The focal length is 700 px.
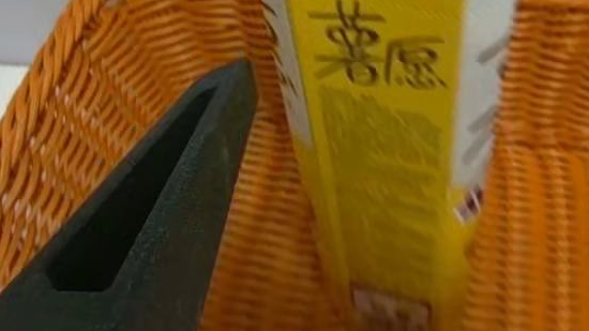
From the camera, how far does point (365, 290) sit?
26.5 cm

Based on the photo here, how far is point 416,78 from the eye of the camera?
0.159 m

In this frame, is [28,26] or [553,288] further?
[28,26]

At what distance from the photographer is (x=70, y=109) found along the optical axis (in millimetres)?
326

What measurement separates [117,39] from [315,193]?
169 millimetres

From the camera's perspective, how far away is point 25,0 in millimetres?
400

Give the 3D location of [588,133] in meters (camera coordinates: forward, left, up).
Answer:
(0.346, -0.154, 0.016)

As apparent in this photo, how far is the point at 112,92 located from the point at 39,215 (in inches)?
2.83

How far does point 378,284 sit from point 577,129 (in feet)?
0.525

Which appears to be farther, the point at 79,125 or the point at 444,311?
the point at 79,125

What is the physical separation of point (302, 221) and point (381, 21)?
0.722 ft

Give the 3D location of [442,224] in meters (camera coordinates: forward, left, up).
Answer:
(0.206, -0.044, -0.018)

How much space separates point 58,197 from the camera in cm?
31.3

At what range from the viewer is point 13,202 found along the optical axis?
0.965 feet

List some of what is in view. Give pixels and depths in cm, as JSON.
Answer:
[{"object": "tall yellow snack box", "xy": [384, 73], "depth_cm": 16.2}]

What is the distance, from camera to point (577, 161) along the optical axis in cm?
35.1

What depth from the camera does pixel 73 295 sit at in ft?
0.265

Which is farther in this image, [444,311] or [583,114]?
[583,114]
